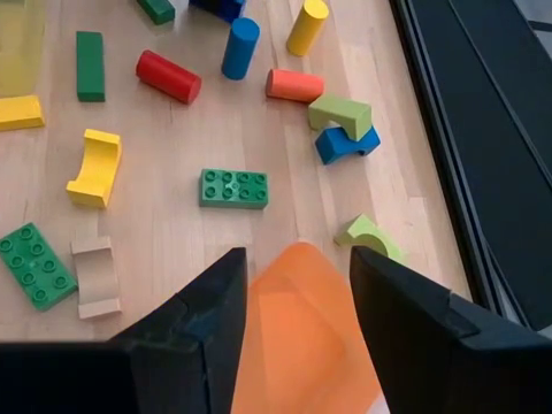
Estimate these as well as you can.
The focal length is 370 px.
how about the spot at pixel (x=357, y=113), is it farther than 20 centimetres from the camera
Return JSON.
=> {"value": true}
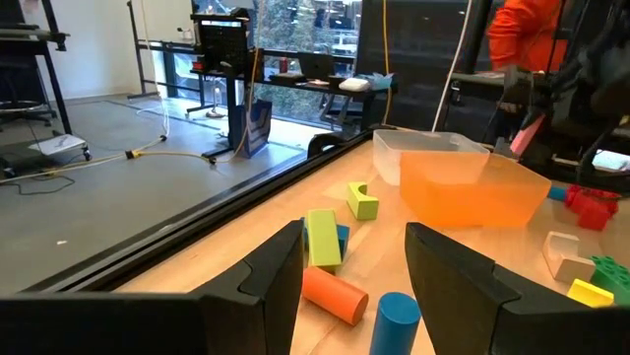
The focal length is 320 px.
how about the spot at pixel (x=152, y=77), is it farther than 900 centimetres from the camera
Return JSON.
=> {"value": false}
